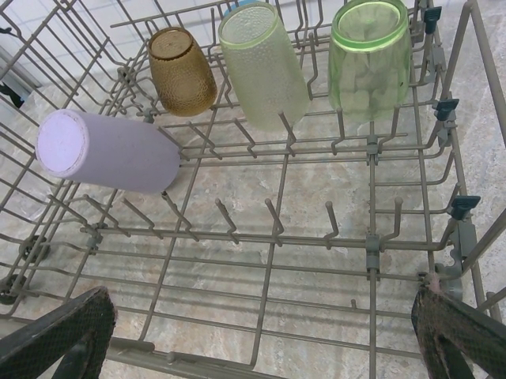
Operator: From the wrist camera's view, which side of the amber tumbler at pixel x=183, y=79 faces toward the gripper: right or left?
Options: left | right
Robot: right
Operator: If the gripper must move toward the amber tumbler at pixel x=183, y=79, should it shift right or left in this view?
Options: left | right
Robot: left
